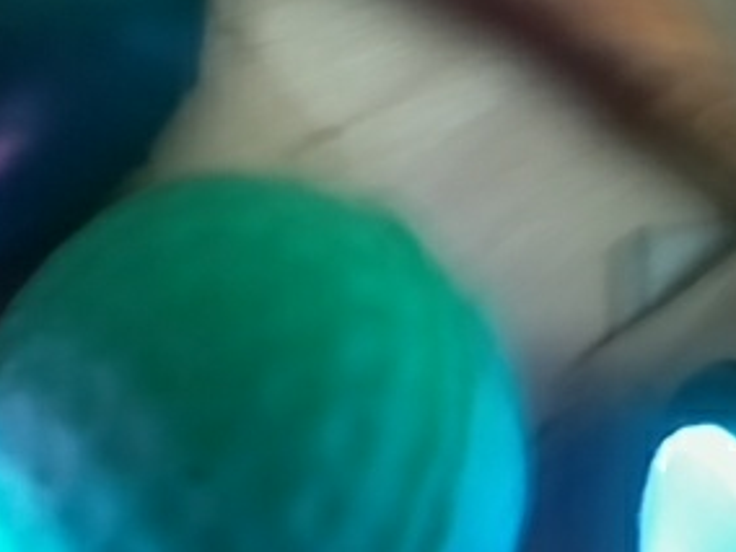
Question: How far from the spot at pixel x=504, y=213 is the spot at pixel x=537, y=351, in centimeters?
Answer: about 1.7 centimeters

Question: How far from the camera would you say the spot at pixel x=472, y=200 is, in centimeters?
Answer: about 10.1 centimeters

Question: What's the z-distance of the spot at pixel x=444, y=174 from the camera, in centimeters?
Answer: about 10.0 centimeters

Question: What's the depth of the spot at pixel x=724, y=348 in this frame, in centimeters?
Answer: about 10.9 centimeters

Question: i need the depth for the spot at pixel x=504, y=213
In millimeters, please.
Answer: about 102 millimeters

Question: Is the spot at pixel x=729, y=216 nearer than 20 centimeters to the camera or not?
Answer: yes

